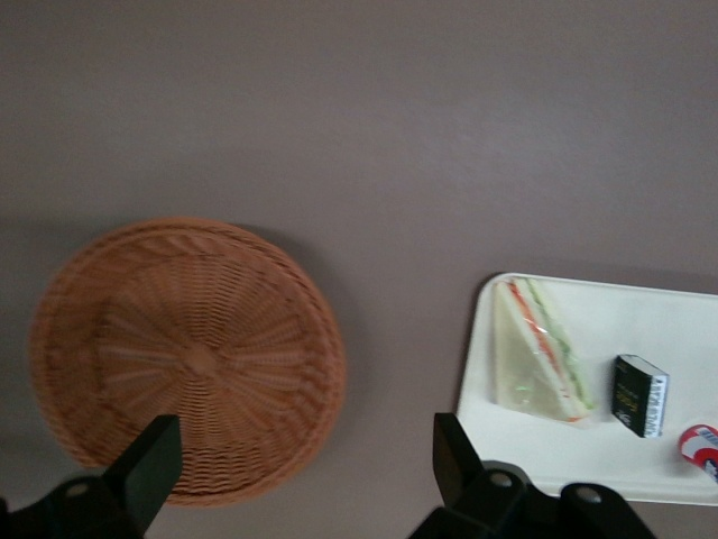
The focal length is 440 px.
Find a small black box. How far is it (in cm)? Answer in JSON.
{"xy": [640, 395], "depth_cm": 46.5}
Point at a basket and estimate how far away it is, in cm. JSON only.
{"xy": [185, 359], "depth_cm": 45.5}
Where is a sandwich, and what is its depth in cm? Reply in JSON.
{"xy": [544, 359], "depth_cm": 49.1}
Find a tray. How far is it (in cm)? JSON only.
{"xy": [477, 393], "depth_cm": 49.4}
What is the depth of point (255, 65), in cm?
41.0
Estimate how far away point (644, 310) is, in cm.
48.8
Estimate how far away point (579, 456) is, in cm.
52.3
